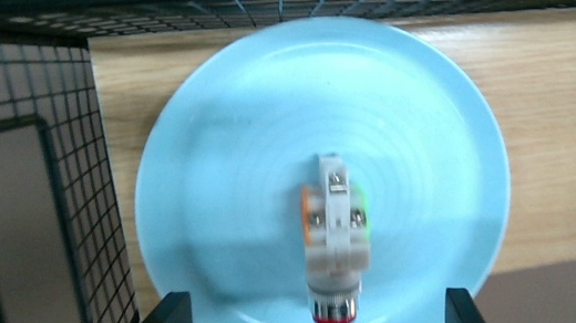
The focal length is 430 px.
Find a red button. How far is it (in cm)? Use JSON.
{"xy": [336, 245], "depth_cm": 19.6}
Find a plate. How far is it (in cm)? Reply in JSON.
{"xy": [235, 188], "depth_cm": 21.9}
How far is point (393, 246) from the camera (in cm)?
24.1
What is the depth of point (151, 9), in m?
0.13
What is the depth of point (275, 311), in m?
0.23
